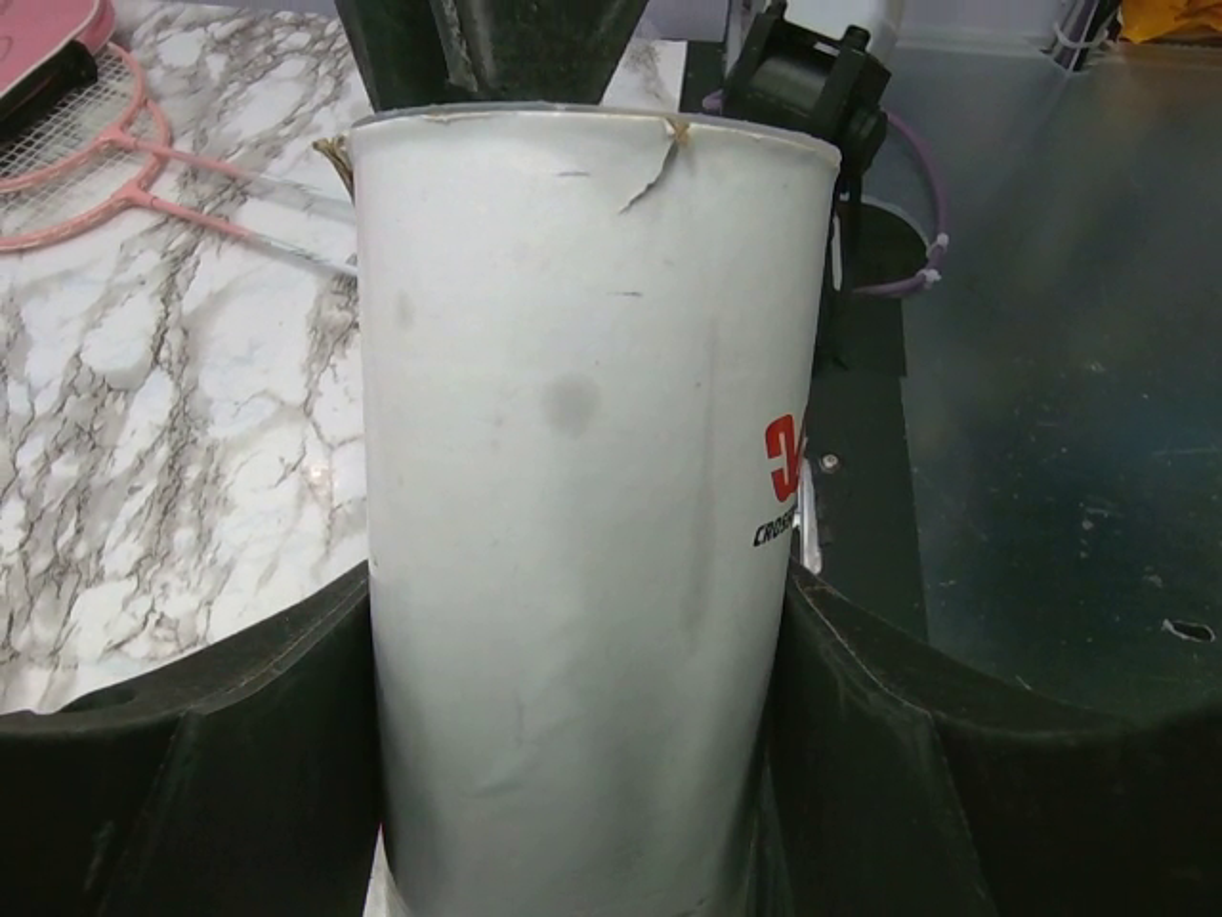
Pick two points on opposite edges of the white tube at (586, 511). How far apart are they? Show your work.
Physical size ≈ 5.4 cm
Edges: (371, 511), (793, 511)
Size in pixels = 793 - 371 = 422 px
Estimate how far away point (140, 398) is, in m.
0.446
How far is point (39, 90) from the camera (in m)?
0.563
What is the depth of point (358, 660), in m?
0.108
